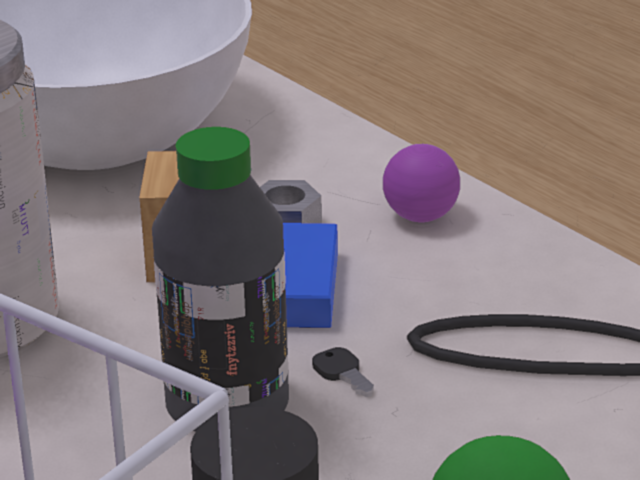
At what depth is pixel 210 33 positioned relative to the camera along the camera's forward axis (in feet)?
3.350

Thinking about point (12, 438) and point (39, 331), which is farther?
point (39, 331)

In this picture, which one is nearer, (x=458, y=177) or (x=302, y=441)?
(x=302, y=441)

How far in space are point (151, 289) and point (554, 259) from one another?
0.198 m

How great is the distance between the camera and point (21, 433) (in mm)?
693

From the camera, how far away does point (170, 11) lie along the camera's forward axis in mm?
1041

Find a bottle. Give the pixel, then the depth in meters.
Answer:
(221, 276), 0.721 meters

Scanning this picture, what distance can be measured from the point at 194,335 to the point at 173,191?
0.197 ft

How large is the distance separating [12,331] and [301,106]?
1.291ft

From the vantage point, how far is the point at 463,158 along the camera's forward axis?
2.313m

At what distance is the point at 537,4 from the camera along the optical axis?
2.741 meters

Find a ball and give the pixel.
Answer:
(421, 183)

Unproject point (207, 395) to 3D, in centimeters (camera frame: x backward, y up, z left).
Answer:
(-61.2, -5.3, 3.8)

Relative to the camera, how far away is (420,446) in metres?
0.752

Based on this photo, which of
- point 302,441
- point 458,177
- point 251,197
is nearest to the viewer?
point 302,441

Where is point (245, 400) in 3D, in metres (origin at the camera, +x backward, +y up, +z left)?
(-0.754, -0.068, 0.031)

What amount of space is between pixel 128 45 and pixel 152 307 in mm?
249

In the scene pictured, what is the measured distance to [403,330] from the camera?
0.828 m

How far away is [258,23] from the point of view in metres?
2.700
